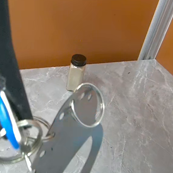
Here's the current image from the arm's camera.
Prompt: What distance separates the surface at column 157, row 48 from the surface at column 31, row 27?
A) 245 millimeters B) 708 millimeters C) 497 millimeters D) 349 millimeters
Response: C

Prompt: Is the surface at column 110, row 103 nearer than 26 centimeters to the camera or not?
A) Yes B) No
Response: B

